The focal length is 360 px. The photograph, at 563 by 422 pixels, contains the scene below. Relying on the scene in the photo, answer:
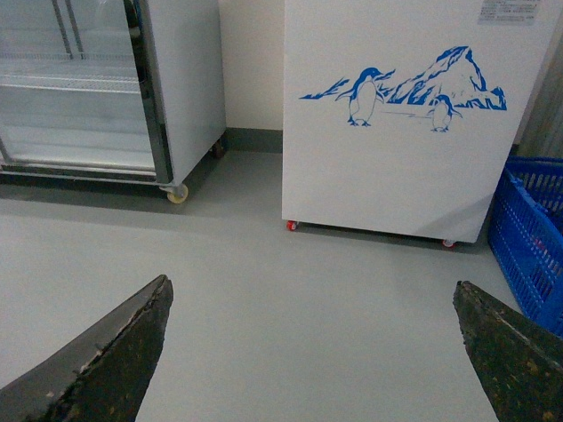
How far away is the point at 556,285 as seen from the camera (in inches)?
24.84

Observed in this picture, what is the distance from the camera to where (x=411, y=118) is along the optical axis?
73.9 centimetres

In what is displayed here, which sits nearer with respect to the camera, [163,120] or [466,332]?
[466,332]

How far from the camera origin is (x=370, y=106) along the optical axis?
2.434ft

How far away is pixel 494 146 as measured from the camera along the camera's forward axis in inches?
29.00

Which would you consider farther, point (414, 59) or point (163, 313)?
point (414, 59)

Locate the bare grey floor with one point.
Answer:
[264, 292]

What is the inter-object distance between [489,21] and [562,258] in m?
0.44

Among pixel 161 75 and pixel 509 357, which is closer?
pixel 509 357

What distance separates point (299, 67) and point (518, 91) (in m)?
0.42

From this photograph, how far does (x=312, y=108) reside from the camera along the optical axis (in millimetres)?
766

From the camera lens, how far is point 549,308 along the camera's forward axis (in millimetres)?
646

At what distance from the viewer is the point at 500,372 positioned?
8.1cm

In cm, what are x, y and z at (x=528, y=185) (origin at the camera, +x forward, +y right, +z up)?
(92.6, 64.9, 6.8)

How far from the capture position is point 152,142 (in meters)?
0.90

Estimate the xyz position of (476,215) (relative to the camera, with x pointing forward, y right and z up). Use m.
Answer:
(0.829, 0.457, -0.010)

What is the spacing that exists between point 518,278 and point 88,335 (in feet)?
2.90
